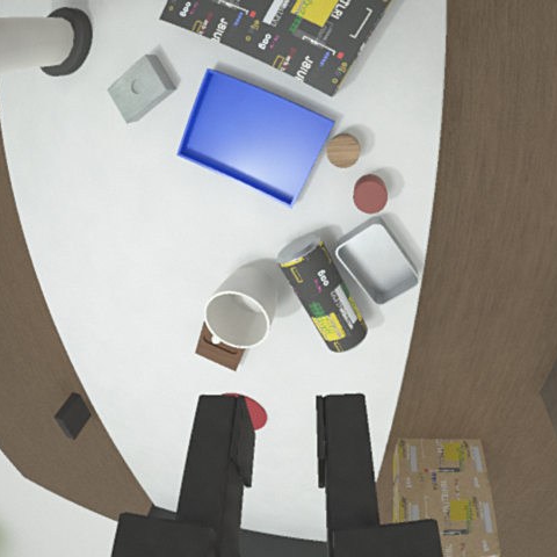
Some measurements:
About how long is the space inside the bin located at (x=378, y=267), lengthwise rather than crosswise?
83 mm
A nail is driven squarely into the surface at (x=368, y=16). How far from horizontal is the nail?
89°
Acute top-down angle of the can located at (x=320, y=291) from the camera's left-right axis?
60°
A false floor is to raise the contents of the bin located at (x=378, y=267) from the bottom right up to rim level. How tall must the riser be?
23 mm
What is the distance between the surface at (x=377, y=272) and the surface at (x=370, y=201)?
97 mm
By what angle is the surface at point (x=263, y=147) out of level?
0°
